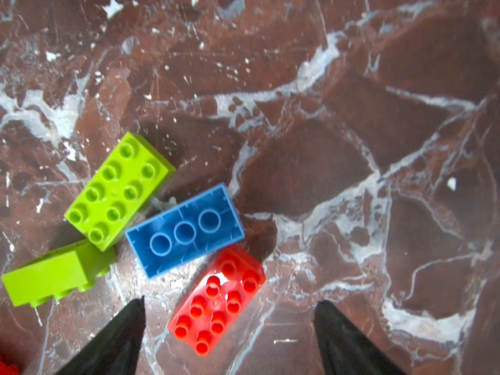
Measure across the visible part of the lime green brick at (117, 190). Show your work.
Real size ≈ 3.3 cm
Edge pixels: (96, 173), (141, 209)
Size in pixels = √((141 − 96)² + (209 − 173)²) = 58 px
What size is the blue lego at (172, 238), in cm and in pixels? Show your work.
Real size ≈ 6.4 cm
Edge pixels: (136, 255), (235, 210)
Size in pixels = √((235 − 136)² + (255 − 210)²) = 109 px
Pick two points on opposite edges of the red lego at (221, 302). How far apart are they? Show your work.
Real size ≈ 3.0 cm
Edge pixels: (198, 284), (238, 316)
Size in pixels = √((238 − 198)² + (316 − 284)²) = 51 px
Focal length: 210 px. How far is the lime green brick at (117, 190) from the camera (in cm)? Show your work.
Depth = focal length × real size ÷ size in pixels = 210 × 3.3 ÷ 58 = 11.9 cm
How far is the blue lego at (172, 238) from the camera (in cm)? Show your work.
Depth = focal length × real size ÷ size in pixels = 210 × 6.4 ÷ 109 = 12.3 cm
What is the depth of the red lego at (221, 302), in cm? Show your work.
Depth = focal length × real size ÷ size in pixels = 210 × 3.0 ÷ 51 = 12.4 cm
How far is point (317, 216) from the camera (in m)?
0.14
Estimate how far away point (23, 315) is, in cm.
15.9
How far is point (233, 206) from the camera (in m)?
0.12
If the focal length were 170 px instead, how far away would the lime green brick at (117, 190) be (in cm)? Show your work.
Depth = focal length × real size ÷ size in pixels = 170 × 3.3 ÷ 58 = 9.7 cm
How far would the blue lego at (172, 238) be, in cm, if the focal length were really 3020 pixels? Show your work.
Depth = focal length × real size ÷ size in pixels = 3020 × 6.4 ÷ 109 = 177.3 cm
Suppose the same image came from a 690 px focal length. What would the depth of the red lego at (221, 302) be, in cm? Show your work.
Depth = focal length × real size ÷ size in pixels = 690 × 3.0 ÷ 51 = 40.6 cm
